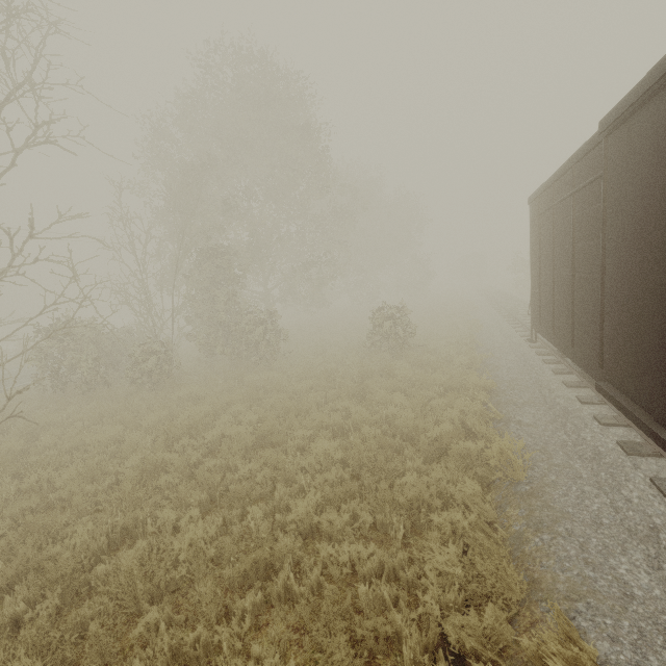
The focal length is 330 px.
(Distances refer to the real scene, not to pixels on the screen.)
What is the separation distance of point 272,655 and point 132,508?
3.33 metres

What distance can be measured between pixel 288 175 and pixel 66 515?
1768 centimetres

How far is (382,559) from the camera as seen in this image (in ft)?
14.1

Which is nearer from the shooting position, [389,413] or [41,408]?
[389,413]

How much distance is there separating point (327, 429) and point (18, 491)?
666 cm

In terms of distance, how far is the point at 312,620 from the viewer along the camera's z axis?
3.84 metres

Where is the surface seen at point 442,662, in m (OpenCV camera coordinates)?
(1.03, 3.08, 3.11)

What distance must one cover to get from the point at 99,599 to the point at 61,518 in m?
2.29

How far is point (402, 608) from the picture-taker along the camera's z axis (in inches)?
148

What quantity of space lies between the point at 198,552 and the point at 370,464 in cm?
296

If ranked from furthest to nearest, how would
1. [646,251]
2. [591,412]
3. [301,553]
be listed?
[591,412] > [301,553] > [646,251]

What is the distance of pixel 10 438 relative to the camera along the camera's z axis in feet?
30.5

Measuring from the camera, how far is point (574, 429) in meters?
6.20

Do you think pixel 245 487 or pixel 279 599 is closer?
pixel 279 599

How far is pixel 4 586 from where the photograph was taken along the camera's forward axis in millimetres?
4406

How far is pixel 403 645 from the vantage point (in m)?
3.12

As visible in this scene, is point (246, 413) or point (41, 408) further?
point (41, 408)

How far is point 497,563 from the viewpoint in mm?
3625

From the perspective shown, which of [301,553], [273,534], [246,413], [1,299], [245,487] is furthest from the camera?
[1,299]

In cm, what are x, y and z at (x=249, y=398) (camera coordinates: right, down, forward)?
(-272, 211, 1082)

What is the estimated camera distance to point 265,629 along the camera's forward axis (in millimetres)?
3787

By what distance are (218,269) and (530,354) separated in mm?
12835
